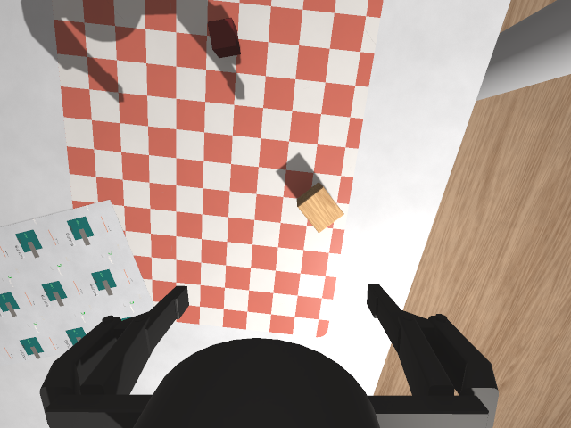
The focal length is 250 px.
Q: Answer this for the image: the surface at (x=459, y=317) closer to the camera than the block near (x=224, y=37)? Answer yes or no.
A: No
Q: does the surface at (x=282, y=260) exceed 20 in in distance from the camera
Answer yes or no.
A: No
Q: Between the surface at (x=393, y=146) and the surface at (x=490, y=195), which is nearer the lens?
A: The surface at (x=393, y=146)
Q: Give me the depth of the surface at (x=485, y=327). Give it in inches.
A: 44.3 in
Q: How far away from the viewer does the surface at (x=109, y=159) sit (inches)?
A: 12.5 in
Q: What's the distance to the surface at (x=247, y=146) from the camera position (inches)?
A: 12.2 in
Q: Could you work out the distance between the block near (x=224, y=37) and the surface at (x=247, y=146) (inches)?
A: 4.4 in
